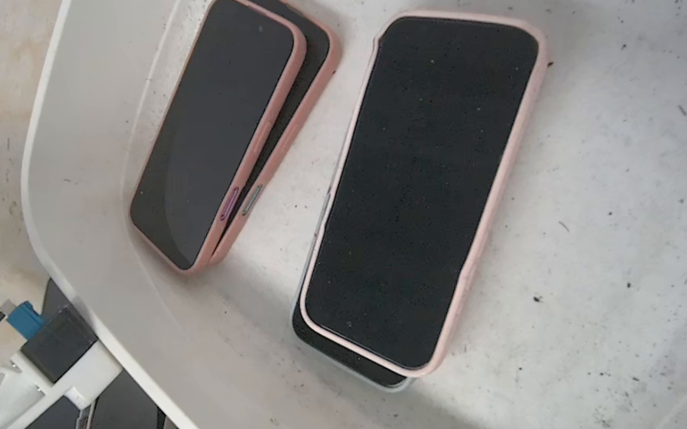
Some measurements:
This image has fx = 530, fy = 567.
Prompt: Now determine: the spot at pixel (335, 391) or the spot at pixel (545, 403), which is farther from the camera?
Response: the spot at pixel (335, 391)

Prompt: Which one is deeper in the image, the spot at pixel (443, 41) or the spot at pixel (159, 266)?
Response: the spot at pixel (159, 266)

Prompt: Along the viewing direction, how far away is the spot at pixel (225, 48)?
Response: 11 inches

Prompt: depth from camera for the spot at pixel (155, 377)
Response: 9 inches

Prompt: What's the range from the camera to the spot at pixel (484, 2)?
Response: 10 inches

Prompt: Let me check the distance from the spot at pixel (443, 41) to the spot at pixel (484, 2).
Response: 1 inch

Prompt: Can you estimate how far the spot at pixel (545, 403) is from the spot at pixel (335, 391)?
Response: 4 inches

